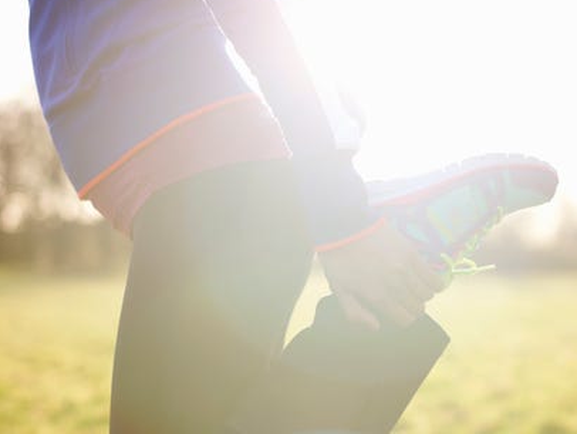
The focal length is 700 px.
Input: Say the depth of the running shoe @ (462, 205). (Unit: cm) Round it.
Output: 76 centimetres
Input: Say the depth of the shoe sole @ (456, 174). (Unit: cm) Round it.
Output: 77 centimetres
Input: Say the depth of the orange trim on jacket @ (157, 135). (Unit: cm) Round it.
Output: 60 centimetres
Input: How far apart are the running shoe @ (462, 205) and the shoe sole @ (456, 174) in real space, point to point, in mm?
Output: 36 millimetres
